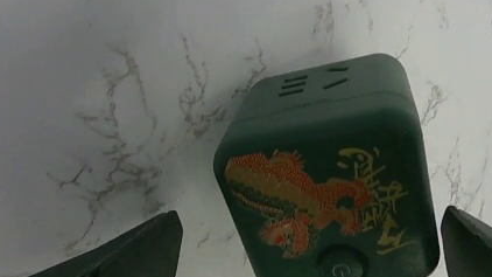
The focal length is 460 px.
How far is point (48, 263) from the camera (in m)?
0.138
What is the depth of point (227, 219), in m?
0.176
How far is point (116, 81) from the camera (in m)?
0.139
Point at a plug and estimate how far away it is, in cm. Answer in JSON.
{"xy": [328, 175], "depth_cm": 11.9}
